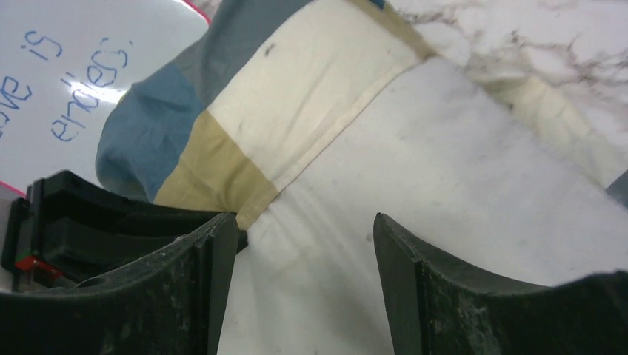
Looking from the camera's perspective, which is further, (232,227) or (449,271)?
(232,227)

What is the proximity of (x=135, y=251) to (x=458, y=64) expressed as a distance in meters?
0.353

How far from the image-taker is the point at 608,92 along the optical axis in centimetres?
28.3

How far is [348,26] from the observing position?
0.720ft

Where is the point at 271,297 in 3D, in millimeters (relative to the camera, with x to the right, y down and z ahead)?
(-27, 71, 192)

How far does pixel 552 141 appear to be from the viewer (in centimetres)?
29.2

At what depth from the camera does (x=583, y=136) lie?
0.282 metres

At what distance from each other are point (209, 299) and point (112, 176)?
0.825 feet

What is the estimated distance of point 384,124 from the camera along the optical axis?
0.186 m

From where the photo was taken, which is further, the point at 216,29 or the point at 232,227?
the point at 216,29

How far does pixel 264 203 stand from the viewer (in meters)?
0.214

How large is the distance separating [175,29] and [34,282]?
1.546ft

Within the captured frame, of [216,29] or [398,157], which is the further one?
[216,29]

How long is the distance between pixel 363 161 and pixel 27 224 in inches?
7.00

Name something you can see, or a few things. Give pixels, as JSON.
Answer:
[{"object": "pillow", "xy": [444, 184]}]

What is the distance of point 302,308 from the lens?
0.178 meters

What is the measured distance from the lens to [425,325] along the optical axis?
0.077 metres

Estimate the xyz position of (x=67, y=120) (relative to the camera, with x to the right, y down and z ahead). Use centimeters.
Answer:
(-40.0, -9.5, 51.1)
